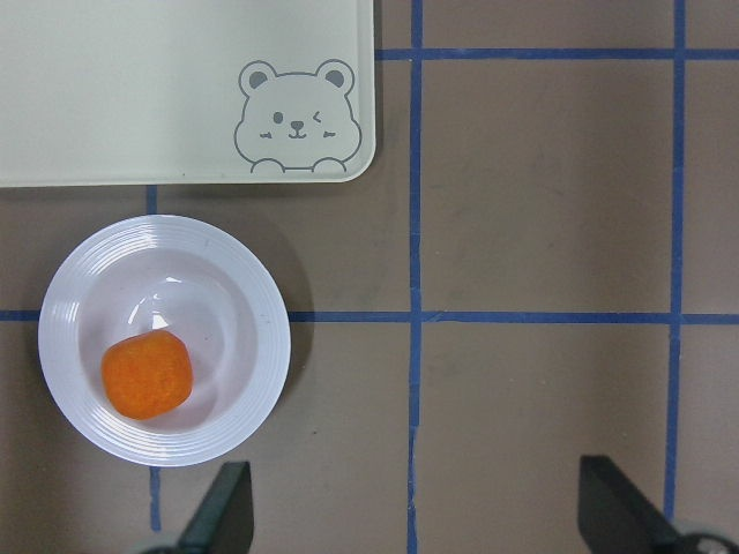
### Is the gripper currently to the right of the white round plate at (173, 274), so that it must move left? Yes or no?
yes

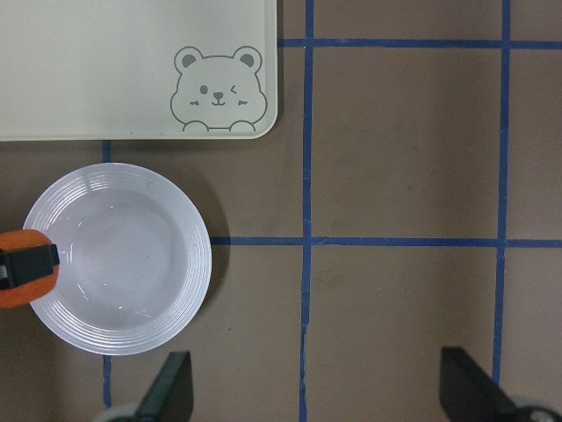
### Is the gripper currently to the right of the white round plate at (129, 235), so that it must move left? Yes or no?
yes

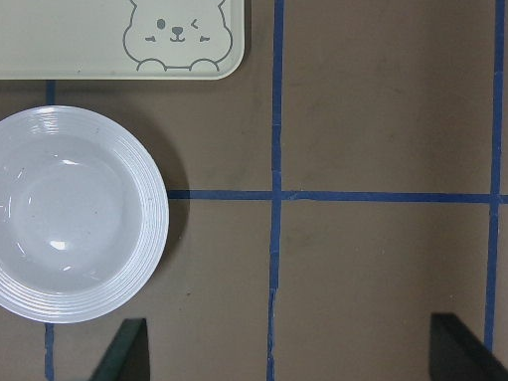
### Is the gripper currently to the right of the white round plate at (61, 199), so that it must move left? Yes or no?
yes

